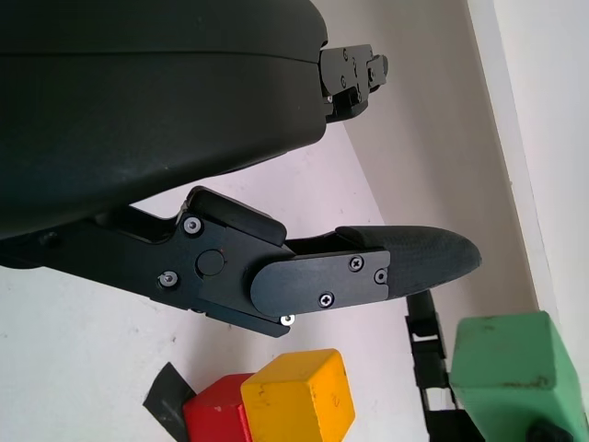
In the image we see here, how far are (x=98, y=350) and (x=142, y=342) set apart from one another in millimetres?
17

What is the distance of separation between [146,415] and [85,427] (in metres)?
0.023

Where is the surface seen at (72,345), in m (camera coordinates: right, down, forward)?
(-0.074, 0.042, 0.120)

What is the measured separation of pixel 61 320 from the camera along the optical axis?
0.118 metres

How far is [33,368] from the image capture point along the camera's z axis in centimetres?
10.9

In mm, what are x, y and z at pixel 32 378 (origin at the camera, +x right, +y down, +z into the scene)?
(-79, 48, 109)

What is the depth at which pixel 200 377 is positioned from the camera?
16.1 centimetres

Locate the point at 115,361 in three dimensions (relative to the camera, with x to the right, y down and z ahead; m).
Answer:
(-0.065, 0.052, 0.131)

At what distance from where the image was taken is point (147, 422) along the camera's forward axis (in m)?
0.135

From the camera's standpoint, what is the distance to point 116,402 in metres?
0.128

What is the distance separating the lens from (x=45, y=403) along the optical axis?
0.110 meters

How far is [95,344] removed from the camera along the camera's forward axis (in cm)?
12.6

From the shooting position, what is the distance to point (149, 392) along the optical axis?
13.9cm

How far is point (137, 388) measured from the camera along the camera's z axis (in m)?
0.135
